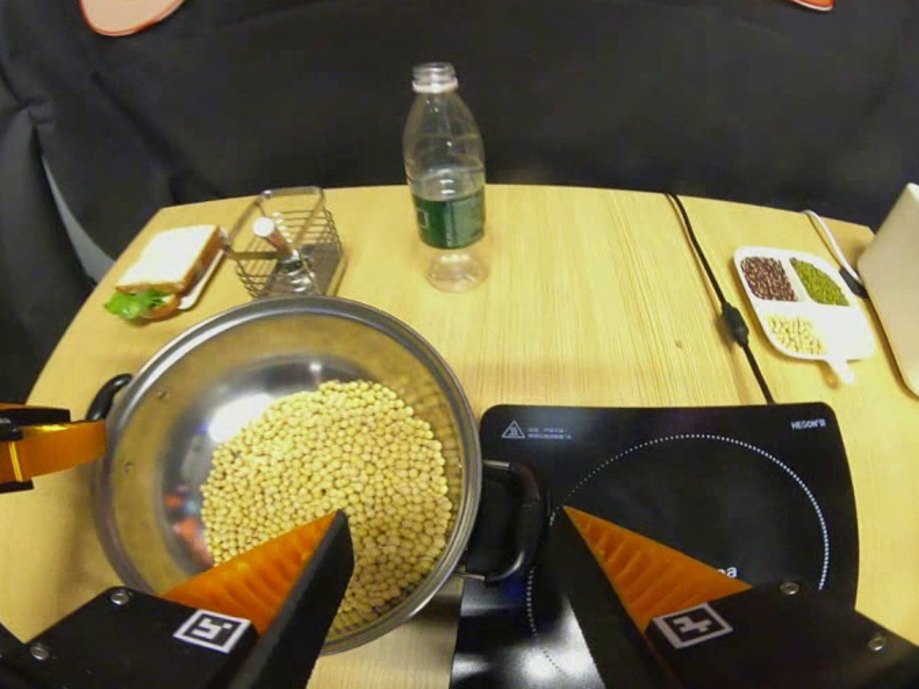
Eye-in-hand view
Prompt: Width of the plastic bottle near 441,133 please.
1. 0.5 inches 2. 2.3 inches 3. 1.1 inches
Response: 2

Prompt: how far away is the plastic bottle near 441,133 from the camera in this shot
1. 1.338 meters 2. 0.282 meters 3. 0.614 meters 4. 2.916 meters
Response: 2

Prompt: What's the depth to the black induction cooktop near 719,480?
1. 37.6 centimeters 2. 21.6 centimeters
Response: 2

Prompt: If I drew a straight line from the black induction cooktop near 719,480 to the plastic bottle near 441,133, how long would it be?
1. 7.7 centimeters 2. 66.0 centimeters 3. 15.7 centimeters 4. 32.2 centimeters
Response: 4

